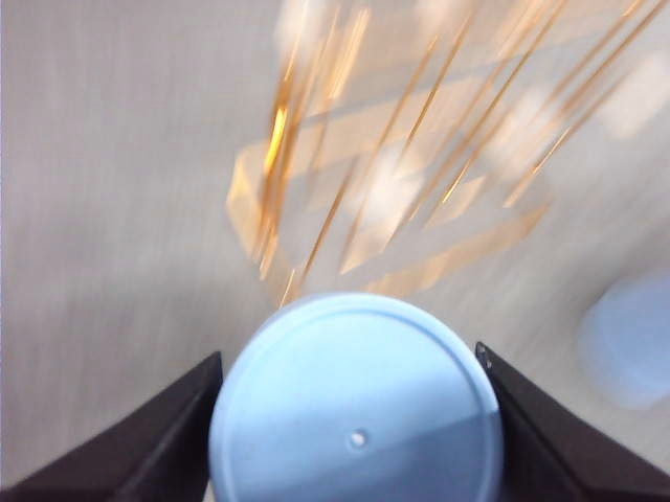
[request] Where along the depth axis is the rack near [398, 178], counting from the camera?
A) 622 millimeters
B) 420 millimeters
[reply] B
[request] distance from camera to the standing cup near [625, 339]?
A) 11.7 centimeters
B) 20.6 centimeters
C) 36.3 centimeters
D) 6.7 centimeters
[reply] C
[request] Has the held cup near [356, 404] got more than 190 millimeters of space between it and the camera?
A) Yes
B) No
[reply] B
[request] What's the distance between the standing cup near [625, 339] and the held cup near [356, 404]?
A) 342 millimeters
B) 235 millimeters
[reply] A
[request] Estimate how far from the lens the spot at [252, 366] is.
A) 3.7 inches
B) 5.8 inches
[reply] A
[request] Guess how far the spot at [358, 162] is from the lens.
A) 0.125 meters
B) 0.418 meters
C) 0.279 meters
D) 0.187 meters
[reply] B
